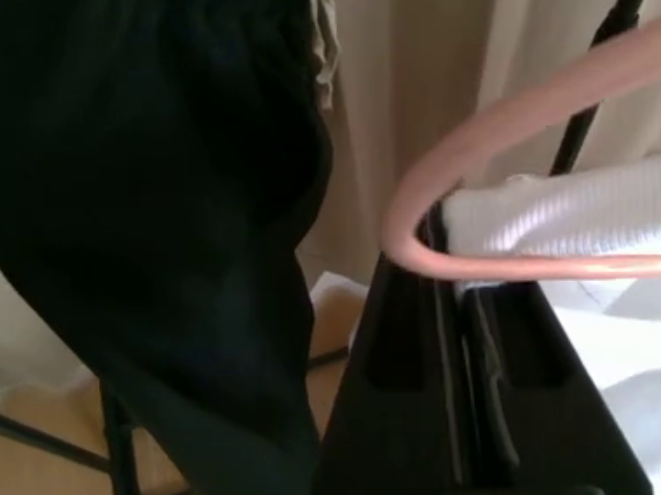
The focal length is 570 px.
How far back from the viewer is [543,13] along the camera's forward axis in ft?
2.39

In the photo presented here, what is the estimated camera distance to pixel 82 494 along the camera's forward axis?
3.837 ft

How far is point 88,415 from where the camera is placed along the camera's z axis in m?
1.25

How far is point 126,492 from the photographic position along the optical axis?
114.2 centimetres

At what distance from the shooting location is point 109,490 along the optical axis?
1.17m

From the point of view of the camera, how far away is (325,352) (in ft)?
3.96
